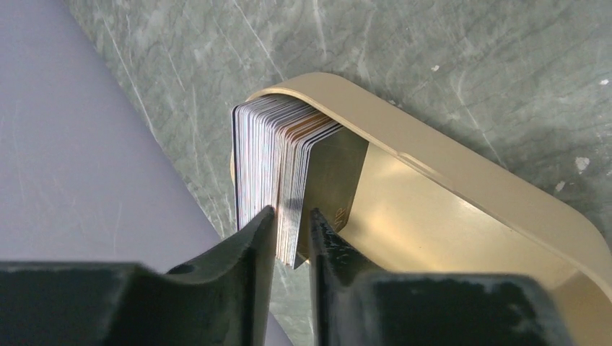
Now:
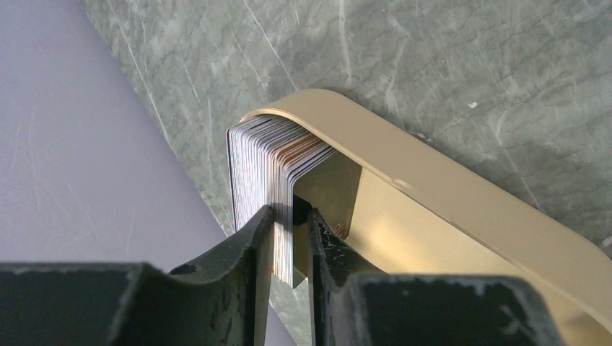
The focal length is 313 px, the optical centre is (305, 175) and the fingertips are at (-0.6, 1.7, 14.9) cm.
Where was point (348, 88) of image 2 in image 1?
[324, 62]
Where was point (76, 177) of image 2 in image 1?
[61, 170]
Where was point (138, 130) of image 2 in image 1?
[123, 125]
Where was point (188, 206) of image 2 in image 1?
[174, 198]
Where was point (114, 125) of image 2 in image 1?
[99, 119]
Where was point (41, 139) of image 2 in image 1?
[25, 133]
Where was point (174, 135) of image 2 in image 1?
[159, 127]
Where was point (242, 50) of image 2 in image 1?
[223, 34]
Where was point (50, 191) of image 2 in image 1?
[35, 184]
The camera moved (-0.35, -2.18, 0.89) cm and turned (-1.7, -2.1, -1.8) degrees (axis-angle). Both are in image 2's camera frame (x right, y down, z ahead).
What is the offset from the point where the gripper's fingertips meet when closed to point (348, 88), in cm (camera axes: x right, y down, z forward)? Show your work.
Same point in image 1: (324, 62)
Lens distortion: small
Corrected for the turn = (324, 62) rotated by (1.7, 2.1, 1.8) degrees = (340, 52)
Disparity in y = 52 - 88 = -36 px
Pixels from centre = 52 - 175 = -123 px
Depth = (focal length * move down - pixels from centre * move ahead) / disparity = (313 * (-2.18) - (-123) * 0.89) / (-36) = (-682.34 - (-109.47)) / (-36) = -572.87 / (-36) = 15.9 cm
Right of the camera = (x - centre x) * depth / focal length = (348 - 305) * 15.9 / 313 = 2.2 cm
Down from the camera = (y - centre y) * depth / focal length = (88 - 175) * 15.9 / 313 = -4.4 cm
Offset = (right, down, depth) - fingertips = (2.2, -4.4, 15.9) - (-0.6, 1.7, 14.9) = (2.8, -6.1, 1.0) cm
Would closing now pinch that exact spot? no
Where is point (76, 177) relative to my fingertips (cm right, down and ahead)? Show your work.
Same point in image 1: (61, 170)
Lens distortion: small
Corrected for the turn = (61, 170) rotated by (1.7, 2.1, 1.8) degrees = (79, 154)
Disparity in y = 154 - 177 = -23 px
Pixels from centre = 154 - 175 = -21 px
Depth = (focal length * move down - pixels from centre * move ahead) / disparity = (313 * (-2.18) - (-21) * 0.89) / (-23) = (-682.34 - (-18.69)) / (-23) = -663.65 / (-23) = 28.9 cm
Right of the camera: about -21.5 cm
Down from the camera: about 0.2 cm
Offset = (right, down, depth) - fingertips = (-21.5, 0.2, 28.9) - (-0.6, 1.7, 14.9) = (-20.9, -1.5, 14.0) cm
Would closing now pinch that exact spot? no
